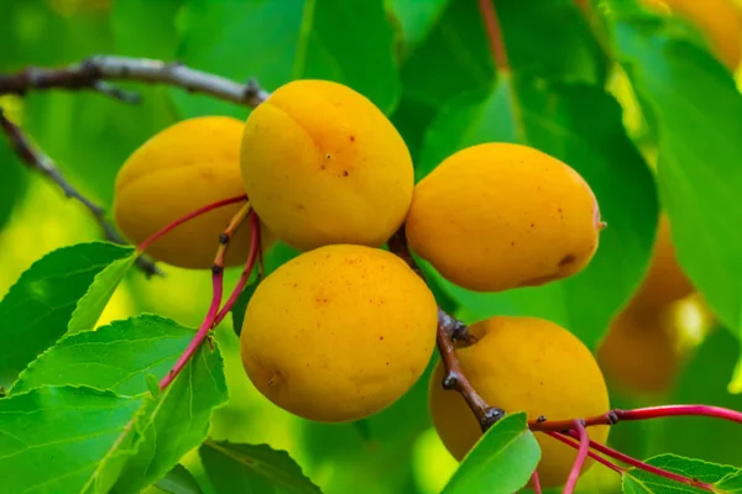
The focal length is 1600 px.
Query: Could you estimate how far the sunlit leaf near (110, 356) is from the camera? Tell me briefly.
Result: 14.1 inches from the camera.
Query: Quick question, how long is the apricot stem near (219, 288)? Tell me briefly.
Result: Probably 1.8 inches.
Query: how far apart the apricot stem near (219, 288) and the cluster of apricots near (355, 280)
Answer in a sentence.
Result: It's about 1.4 inches.
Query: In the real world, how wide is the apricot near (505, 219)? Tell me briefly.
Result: 1.4 inches, roughly.
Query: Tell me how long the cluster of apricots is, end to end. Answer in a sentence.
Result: It's about 4.7 inches long.
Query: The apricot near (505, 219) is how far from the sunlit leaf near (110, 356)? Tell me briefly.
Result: Somewhere around 3.8 inches.
